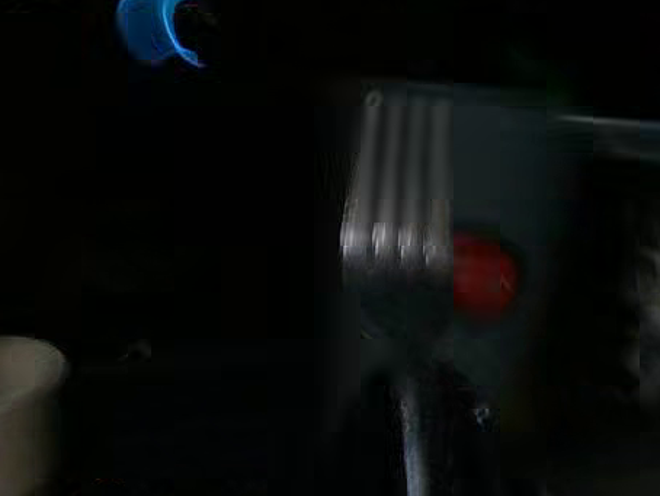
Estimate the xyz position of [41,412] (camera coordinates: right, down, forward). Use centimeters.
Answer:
(-14.9, 8.5, 31.1)

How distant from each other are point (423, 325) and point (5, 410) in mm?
266

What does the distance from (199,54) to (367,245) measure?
0.974 feet

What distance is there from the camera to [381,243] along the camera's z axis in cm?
12.2

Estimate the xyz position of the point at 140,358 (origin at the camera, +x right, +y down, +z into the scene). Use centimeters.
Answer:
(-13.5, 7.9, 42.6)

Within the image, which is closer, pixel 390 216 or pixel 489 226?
pixel 390 216

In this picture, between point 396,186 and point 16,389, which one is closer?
point 396,186

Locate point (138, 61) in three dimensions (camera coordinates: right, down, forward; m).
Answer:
(-0.116, -0.113, 0.371)

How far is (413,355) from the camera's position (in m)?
0.107

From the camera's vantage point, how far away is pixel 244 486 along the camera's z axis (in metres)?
0.353

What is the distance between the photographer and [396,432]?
9.0 cm

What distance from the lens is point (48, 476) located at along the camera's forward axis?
32.5cm

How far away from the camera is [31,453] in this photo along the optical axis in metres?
0.311

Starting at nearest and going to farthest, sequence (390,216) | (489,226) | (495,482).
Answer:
(495,482)
(390,216)
(489,226)

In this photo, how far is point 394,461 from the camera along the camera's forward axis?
84 mm

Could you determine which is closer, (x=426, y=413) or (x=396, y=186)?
(x=426, y=413)

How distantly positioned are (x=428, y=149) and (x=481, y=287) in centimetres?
17.5

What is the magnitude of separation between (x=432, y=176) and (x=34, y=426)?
0.272 m

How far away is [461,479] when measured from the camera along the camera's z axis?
78mm

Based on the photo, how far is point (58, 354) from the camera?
340 millimetres

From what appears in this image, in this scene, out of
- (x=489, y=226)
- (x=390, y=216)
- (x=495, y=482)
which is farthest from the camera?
(x=489, y=226)

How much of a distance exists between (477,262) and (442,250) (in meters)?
0.180
